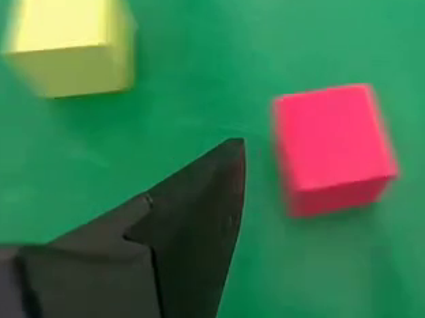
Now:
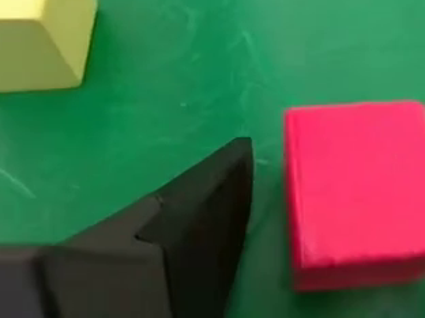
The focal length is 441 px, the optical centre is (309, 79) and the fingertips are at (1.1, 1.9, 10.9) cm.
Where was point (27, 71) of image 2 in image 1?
[92, 80]
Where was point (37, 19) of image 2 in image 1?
[100, 45]
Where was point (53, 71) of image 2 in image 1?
[110, 78]
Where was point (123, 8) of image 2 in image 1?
[150, 23]
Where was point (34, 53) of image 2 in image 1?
[98, 68]
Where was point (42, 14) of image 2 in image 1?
[103, 40]
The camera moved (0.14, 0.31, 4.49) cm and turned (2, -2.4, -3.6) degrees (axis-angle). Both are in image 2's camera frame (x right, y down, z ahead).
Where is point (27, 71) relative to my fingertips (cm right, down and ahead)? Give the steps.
In image 1: (92, 80)
Lens distortion: small
Without the rotation = (92, 80) rotated by (-2, 2.4, 3.6) degrees = (114, 82)
Disparity in x = 114 - 27 = 87 px
Pixels from centre = 114 - 309 = -195 px
Depth = (focal length * move right - pixels from centre * move ahead) / disparity = (441 * 0.14 - (-195) * 4.49) / 87 = (61.74 - (-875.55)) / 87 = 937.29 / 87 = 10.8 cm
Right of the camera = (x - centre x) * depth / focal length = (27 - 309) * 10.8 / 441 = -6.9 cm
Down from the camera = (y - centre y) * depth / focal length = (71 - 79) * 10.8 / 441 = -0.2 cm
Offset = (right, down, depth) - fingertips = (-6.9, -0.2, 10.8) - (1.1, 1.9, 10.9) = (-8.0, -2.1, -0.1) cm
Between the fingers? no
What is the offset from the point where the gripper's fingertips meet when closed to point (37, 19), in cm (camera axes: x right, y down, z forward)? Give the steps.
In image 1: (100, 45)
Lens distortion: small
Without the rotation = (100, 45) rotated by (-2, 2.4, 3.6) degrees = (125, 49)
Disparity in x = 125 - 37 = 88 px
Pixels from centre = 125 - 309 = -184 px
Depth = (focal length * move right - pixels from centre * move ahead) / disparity = (441 * 0.14 - (-184) * 4.49) / 88 = (61.74 - (-826.16)) / 88 = 887.9 / 88 = 10.1 cm
Right of the camera = (x - centre x) * depth / focal length = (37 - 309) * 10.1 / 441 = -6.2 cm
Down from the camera = (y - centre y) * depth / focal length = (19 - 79) * 10.1 / 441 = -1.4 cm
Offset = (right, down, depth) - fingertips = (-6.2, -1.4, 10.1) - (1.1, 1.9, 10.9) = (-7.3, -3.3, -0.8) cm
Between the fingers? no
